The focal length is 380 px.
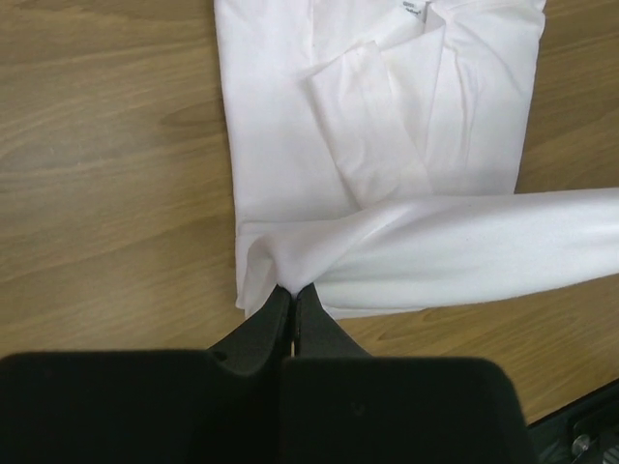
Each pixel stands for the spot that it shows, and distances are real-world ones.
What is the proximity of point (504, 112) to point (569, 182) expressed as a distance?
10.8 cm

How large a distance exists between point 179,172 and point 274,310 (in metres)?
0.171

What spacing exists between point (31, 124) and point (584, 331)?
52.8 cm

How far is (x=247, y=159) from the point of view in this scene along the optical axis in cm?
25.2

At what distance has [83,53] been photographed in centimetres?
21.3

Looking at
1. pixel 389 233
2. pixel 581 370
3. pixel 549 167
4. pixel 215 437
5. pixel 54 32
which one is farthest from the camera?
pixel 581 370

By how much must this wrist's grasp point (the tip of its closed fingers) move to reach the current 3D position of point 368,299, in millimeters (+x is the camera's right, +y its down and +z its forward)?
(32, 10, 25)

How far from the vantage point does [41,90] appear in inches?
8.32

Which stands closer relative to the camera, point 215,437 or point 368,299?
point 215,437

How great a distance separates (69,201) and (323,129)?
16.9 centimetres

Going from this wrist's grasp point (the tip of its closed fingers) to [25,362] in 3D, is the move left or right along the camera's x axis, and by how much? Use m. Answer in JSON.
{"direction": "left", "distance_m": 0.019}

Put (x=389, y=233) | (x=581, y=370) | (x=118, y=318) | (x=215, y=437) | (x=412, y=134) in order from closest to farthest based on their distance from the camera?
(x=215, y=437) < (x=389, y=233) < (x=118, y=318) < (x=412, y=134) < (x=581, y=370)

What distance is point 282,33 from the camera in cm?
23.7

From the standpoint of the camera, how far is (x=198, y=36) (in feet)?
0.750

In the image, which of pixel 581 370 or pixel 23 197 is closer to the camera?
pixel 23 197

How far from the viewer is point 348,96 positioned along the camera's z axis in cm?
25.8

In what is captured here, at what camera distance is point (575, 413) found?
0.442 m

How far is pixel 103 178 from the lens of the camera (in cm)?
23.2

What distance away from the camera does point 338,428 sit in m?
0.029

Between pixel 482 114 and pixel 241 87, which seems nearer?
pixel 241 87

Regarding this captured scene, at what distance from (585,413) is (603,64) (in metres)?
0.387

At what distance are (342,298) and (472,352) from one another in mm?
260

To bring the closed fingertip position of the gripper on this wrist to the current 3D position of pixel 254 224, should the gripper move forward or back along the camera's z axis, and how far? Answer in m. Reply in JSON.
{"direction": "forward", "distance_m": 0.112}

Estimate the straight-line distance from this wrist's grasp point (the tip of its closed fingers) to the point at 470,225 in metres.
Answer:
0.091

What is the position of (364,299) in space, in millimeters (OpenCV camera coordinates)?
(24, 29, 173)

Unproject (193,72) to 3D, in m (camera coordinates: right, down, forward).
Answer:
(-0.073, -0.101, 0.233)

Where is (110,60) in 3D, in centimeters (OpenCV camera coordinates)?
(-11.7, -10.3, 21.8)
